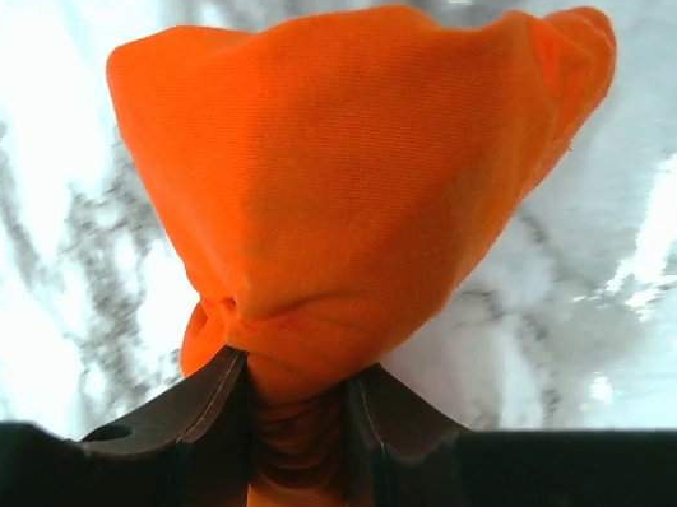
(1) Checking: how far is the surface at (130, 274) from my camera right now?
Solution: about 259 millimeters
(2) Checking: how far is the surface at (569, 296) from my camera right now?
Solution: about 194 millimeters
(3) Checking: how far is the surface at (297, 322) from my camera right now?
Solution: about 102 millimeters
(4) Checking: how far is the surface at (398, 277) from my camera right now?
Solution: about 99 millimeters
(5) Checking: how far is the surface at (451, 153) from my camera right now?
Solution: about 93 millimeters
